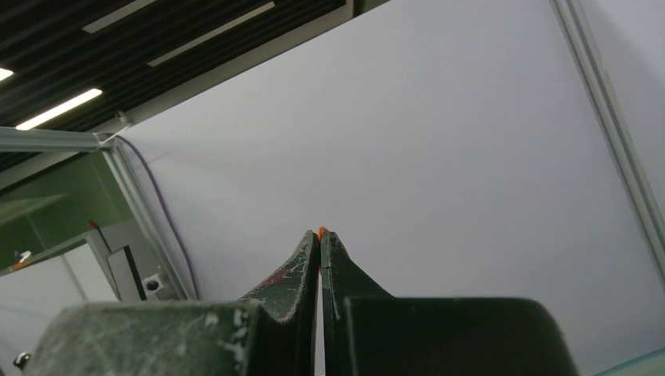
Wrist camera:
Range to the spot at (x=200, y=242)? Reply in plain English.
Estimated at 805mm.
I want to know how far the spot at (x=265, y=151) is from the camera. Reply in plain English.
Roughly 774mm from the viewpoint.
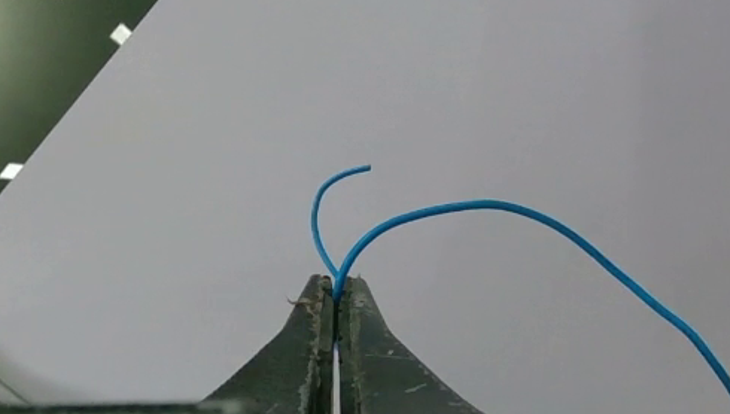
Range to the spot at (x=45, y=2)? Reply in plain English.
Estimated at 1248mm.
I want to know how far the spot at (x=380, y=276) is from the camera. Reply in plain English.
Roughly 725mm from the viewpoint.
